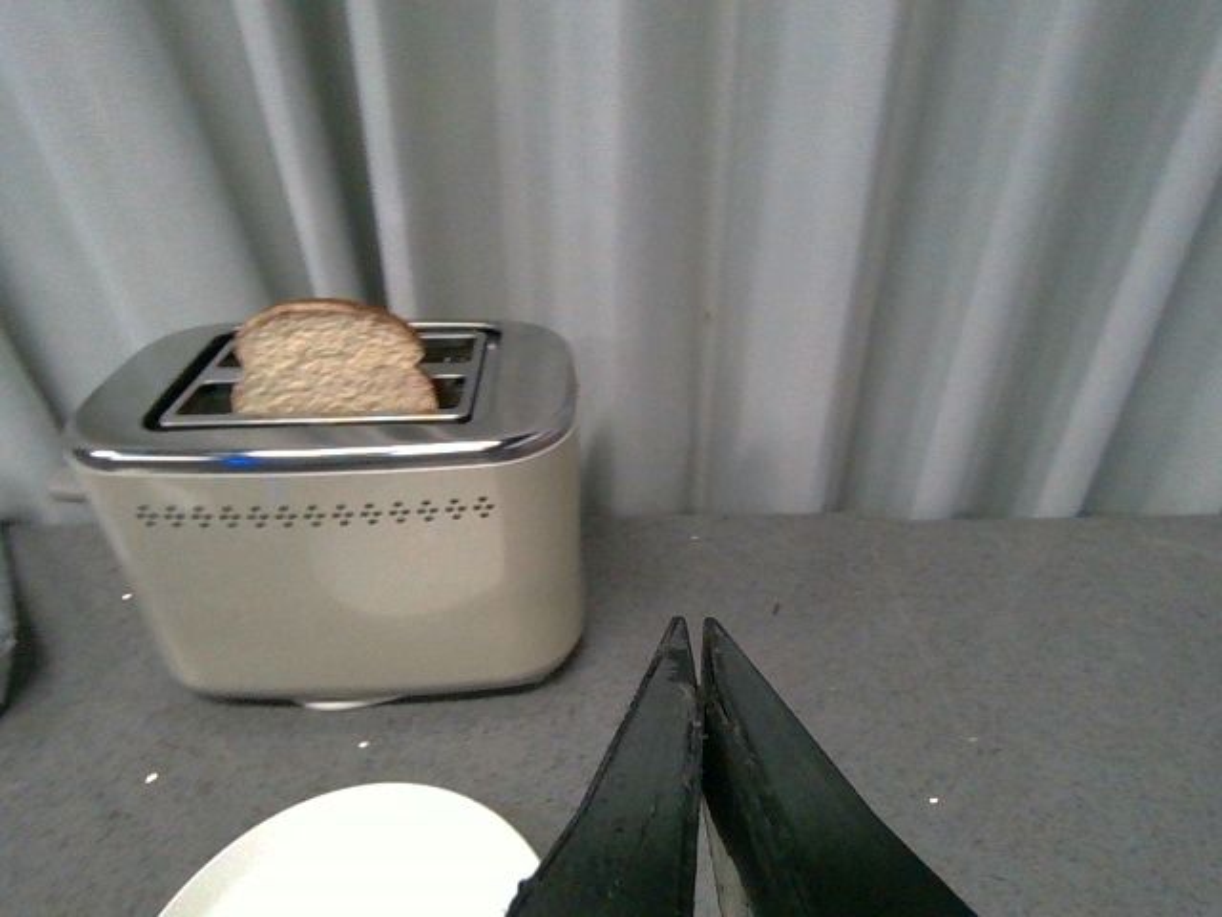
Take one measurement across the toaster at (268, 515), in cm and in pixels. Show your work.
Actual size ≈ 23.6 cm
Endpoints: (100, 521), (577, 505)
Size in pixels = √((577 - 100)² + (521 - 505)²) = 477 px
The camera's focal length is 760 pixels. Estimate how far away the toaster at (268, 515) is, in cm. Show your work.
Depth = focal length × actual size / size in pixels = 760 × 23.6 / 477 = 37.6 cm
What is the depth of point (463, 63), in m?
0.48
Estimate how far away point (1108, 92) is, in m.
0.47
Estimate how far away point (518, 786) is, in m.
0.41
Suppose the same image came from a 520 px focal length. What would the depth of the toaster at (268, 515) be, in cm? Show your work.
Depth = focal length × actual size / size in pixels = 520 × 23.6 / 477 = 25.7 cm
